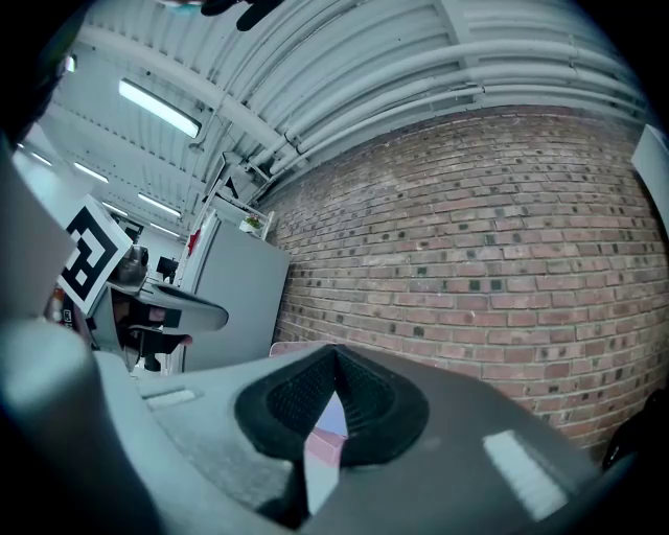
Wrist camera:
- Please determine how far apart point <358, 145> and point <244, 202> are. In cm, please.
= 189.0
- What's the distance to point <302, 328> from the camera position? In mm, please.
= 871
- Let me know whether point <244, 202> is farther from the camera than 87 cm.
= yes
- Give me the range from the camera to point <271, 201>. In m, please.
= 1.859
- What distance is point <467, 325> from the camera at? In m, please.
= 0.429
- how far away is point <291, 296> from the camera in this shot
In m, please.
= 1.017
